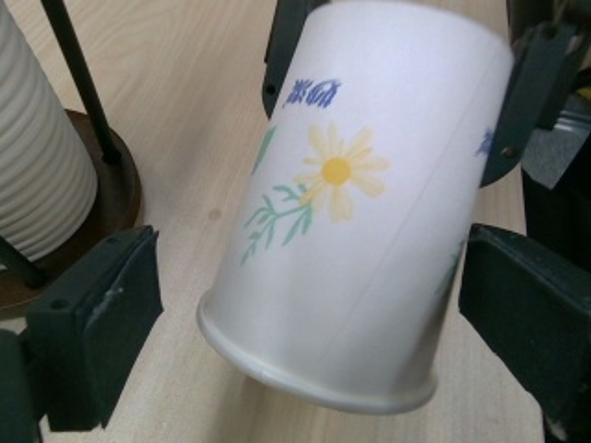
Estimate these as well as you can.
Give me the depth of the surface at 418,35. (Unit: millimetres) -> Approx. 71 millimetres
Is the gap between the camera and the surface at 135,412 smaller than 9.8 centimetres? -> No
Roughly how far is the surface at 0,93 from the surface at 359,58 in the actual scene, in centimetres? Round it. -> Approx. 10 centimetres
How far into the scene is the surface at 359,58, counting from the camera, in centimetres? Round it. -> Approx. 8 centimetres
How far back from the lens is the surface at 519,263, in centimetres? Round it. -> Approx. 8 centimetres
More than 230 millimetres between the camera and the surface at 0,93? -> No
